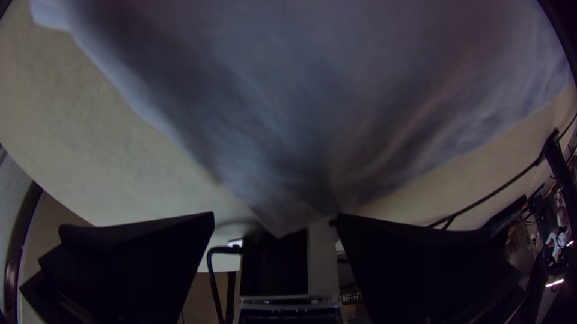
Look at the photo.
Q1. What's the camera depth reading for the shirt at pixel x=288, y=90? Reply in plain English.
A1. The depth is 7.1 centimeters.

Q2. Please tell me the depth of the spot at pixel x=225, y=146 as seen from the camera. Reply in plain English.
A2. Approximately 9.1 centimeters.

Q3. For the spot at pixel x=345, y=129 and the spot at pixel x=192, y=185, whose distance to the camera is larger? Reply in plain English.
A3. The farther one is the spot at pixel x=192, y=185.

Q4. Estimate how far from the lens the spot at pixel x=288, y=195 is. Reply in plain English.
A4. I'd estimate 11.7 centimeters.

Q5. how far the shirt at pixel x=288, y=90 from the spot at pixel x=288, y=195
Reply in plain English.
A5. About 6.4 centimeters.

